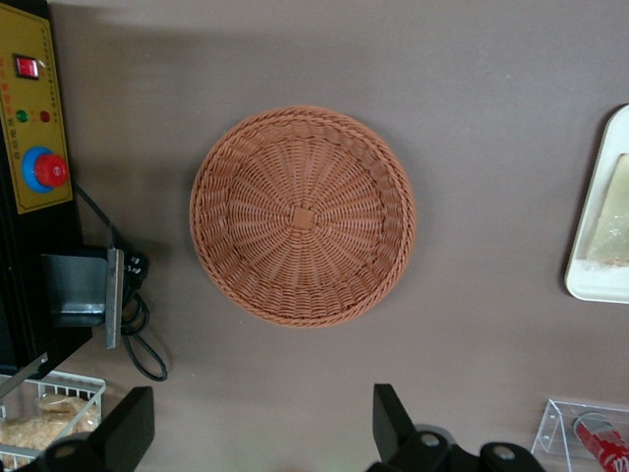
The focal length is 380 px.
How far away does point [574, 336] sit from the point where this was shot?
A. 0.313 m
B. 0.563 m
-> B. 0.563 m
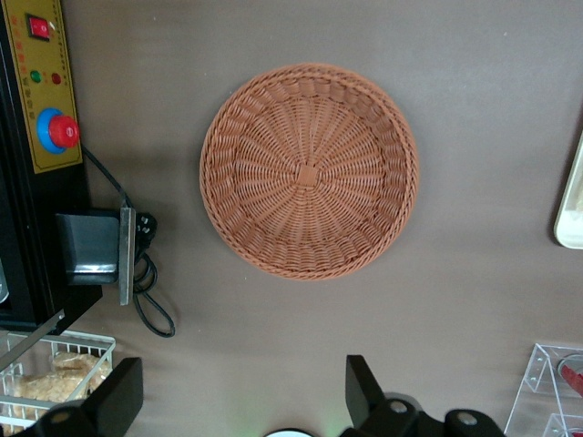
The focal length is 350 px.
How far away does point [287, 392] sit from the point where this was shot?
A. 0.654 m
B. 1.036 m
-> A. 0.654 m
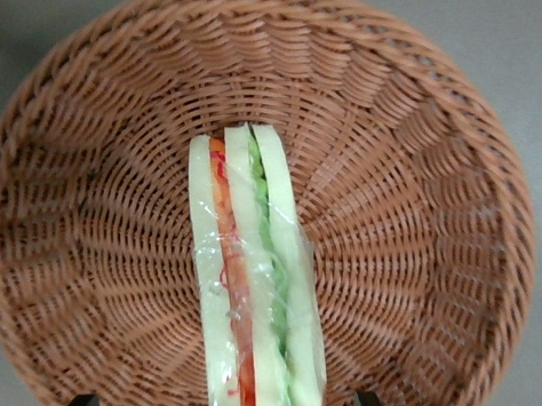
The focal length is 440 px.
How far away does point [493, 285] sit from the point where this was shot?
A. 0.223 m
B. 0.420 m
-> A. 0.223 m
